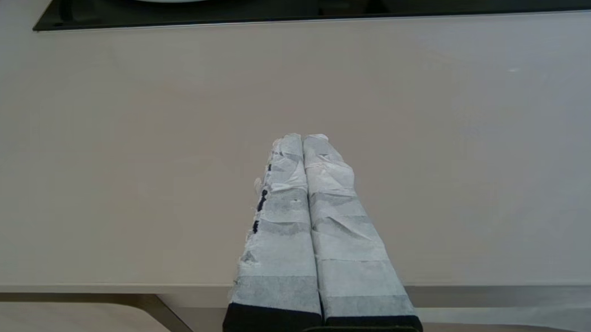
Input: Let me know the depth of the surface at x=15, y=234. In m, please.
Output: 0.249
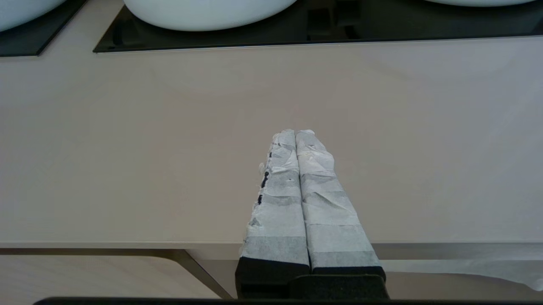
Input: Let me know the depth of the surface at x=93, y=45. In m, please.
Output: 0.413
